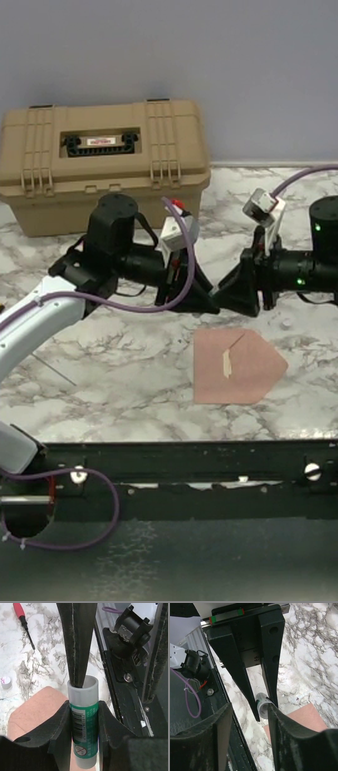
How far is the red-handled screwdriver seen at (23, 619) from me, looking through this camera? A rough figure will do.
504 mm

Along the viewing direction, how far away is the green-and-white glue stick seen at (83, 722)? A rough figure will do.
123 mm

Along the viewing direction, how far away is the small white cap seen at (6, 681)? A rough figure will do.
396 mm

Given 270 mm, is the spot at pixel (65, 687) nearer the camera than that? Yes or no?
no

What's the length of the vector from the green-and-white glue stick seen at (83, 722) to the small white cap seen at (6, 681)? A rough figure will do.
320 mm

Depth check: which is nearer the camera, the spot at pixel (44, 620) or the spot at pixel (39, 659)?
the spot at pixel (39, 659)

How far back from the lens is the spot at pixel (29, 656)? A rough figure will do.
466 mm

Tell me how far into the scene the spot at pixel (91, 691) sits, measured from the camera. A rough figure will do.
114 mm

